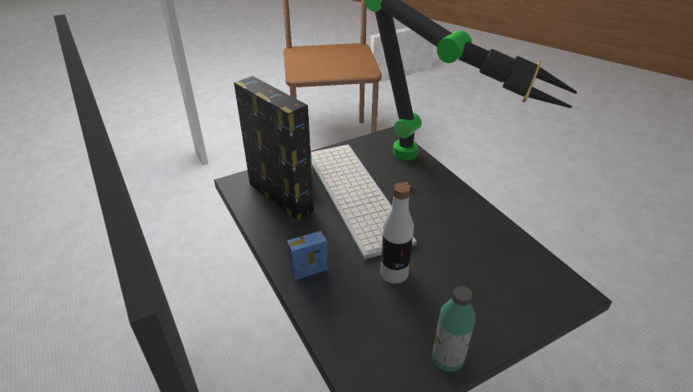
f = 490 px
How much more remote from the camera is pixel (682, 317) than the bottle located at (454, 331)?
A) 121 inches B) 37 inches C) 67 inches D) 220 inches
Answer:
B
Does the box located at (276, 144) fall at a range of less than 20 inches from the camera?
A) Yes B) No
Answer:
B
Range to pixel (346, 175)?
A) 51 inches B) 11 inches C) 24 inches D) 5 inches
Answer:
A
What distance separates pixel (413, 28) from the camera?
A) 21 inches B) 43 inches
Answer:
B
